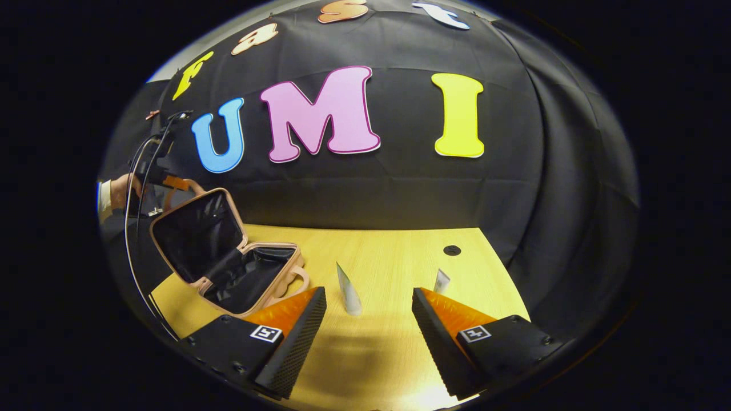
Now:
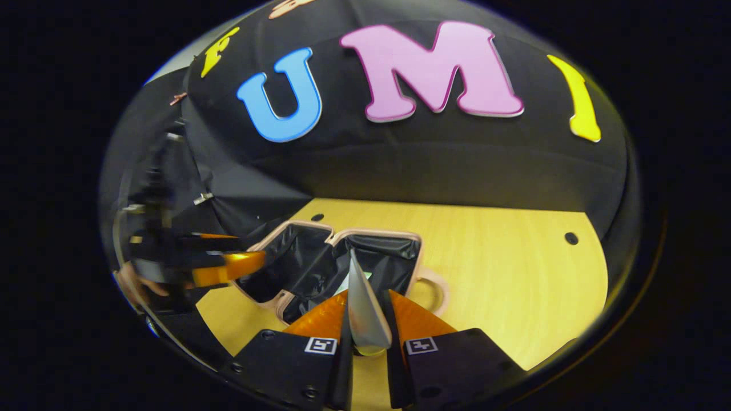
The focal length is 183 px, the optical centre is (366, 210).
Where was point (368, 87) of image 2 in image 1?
[271, 136]
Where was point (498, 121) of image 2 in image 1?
[361, 156]
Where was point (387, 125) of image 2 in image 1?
[283, 165]
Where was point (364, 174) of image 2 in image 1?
[271, 202]
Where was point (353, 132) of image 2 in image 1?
[262, 170]
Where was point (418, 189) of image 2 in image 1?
[310, 214]
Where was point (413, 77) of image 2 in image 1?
[299, 128]
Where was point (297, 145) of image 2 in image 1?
[227, 177]
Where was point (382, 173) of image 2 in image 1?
[283, 201]
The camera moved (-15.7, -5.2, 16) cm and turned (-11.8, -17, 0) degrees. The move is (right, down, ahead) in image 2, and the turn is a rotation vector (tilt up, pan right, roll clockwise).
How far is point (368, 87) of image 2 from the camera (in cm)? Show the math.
Match in image 1: (271, 136)
Lens distortion: too large to triangulate
Depth ≈ 31.6 cm
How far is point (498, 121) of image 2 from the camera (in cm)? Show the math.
Match in image 1: (361, 156)
Lens distortion: too large to triangulate
Depth ≈ 27.5 cm
